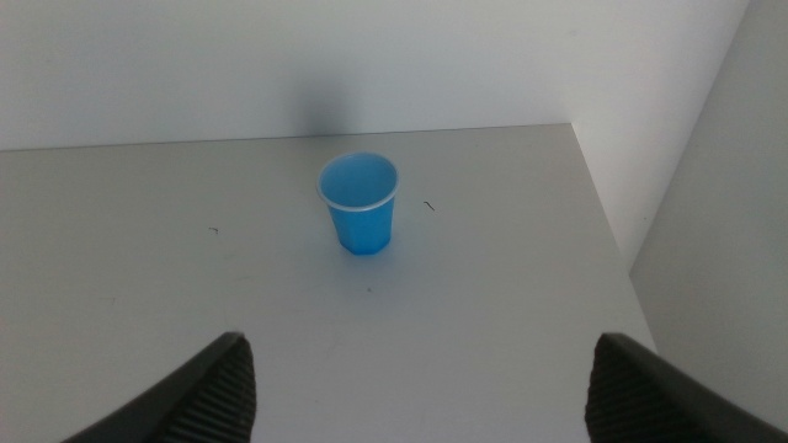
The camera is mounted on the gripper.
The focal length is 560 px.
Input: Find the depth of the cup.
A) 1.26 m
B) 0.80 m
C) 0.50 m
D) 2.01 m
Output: C
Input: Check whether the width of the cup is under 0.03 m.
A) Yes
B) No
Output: B
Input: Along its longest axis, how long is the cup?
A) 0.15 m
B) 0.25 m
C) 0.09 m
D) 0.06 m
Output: C
